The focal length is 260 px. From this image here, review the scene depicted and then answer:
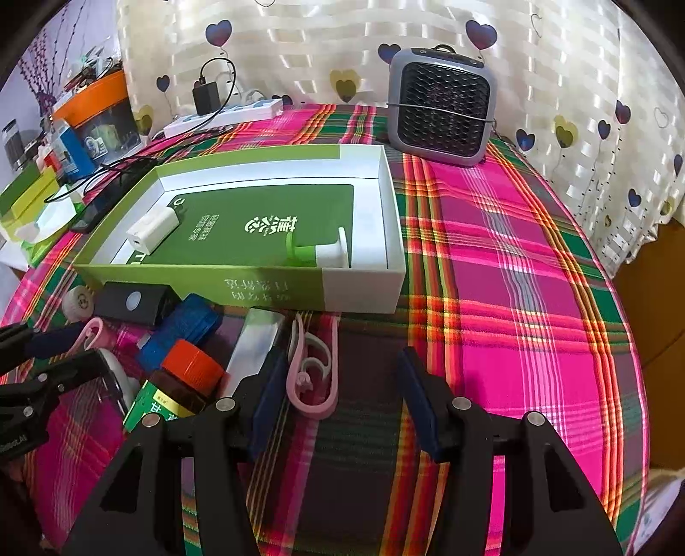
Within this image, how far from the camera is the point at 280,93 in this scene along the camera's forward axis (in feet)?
1.405

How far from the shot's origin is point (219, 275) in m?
0.120

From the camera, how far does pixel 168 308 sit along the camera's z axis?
12.6 cm

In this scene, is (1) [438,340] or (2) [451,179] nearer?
(1) [438,340]

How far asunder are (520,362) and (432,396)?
0.261 feet

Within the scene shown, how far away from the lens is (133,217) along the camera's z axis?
19.1 cm

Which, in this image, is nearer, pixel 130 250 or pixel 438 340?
pixel 438 340

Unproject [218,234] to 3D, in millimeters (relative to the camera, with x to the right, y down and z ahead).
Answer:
(-92, -40, 182)

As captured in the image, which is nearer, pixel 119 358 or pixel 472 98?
pixel 119 358

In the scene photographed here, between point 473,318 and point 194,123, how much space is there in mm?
547

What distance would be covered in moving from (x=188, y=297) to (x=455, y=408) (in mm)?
138

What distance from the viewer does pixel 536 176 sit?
0.276 meters

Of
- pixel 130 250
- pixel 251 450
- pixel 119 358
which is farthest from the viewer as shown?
pixel 130 250

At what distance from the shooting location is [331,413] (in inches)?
4.27

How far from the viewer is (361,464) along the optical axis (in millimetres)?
94

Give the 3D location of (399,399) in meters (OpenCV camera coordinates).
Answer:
(0.027, 0.052, 0.112)

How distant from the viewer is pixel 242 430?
0.067 m

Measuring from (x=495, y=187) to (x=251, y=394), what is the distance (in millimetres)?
289

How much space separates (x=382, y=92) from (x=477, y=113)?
0.966ft

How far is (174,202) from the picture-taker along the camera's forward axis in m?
0.216

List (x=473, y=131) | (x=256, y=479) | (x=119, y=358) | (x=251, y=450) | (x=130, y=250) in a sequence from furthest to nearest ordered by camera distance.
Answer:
(x=473, y=131) > (x=130, y=250) > (x=119, y=358) > (x=256, y=479) > (x=251, y=450)

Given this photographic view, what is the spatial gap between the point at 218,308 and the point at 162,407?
0.072 meters

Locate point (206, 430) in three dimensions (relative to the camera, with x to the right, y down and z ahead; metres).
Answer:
(-0.039, 0.042, 0.061)
